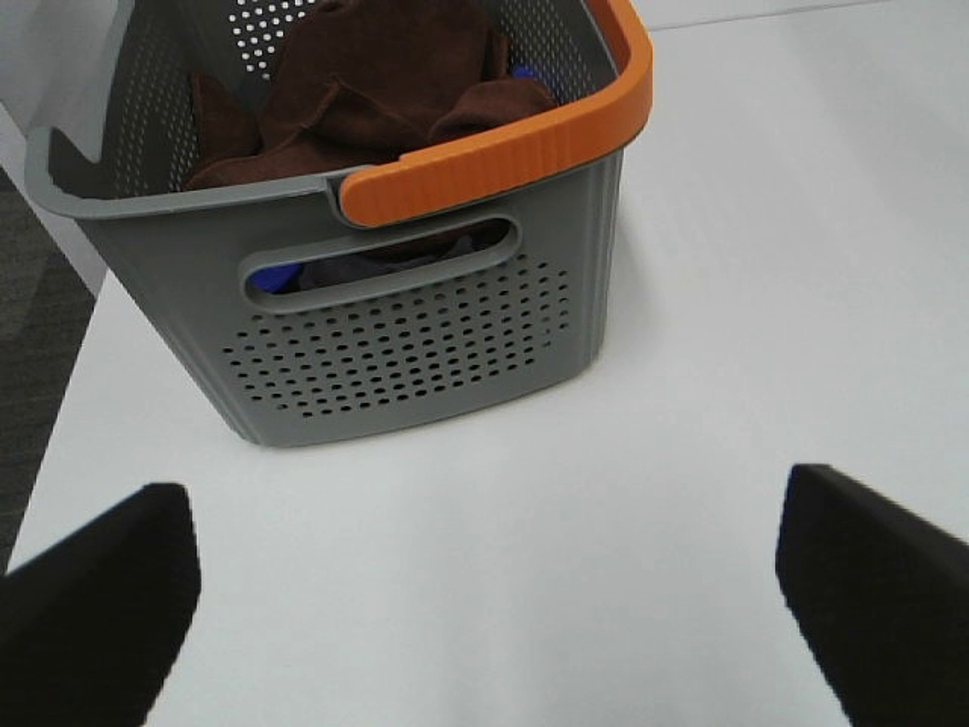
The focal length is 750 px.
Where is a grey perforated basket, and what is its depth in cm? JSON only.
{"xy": [479, 329], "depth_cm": 37.5}
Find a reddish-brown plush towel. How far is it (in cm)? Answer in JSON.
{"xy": [379, 79], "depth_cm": 56.2}
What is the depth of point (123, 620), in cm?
9.8
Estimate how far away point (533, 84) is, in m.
0.48
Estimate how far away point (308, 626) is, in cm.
36.6
